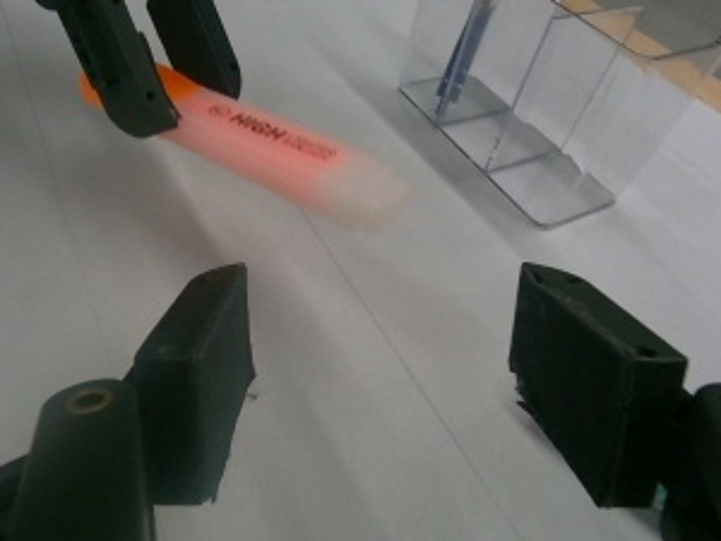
Where along the depth axis is the spot at pixel (x=645, y=366), counting from the camera?
[A] 5.9 in
[B] 2.8 in
-> [B]
Give an estimate of the distance between the spot at pixel (x=556, y=381) and the spot at pixel (x=150, y=97).
[A] 5.3 in
[B] 3.2 in
-> [A]
How far back is the spot at pixel (x=628, y=515) relative to the spot at pixel (x=556, y=381), as seen by the camera?
[A] 1.7 in
[B] 3.2 in
-> [B]
What's the spatial distance between the spot at pixel (x=645, y=366) and the spot at pixel (x=234, y=22)?
[A] 3.4 in
[B] 6.7 in
[C] 13.0 in
-> [C]
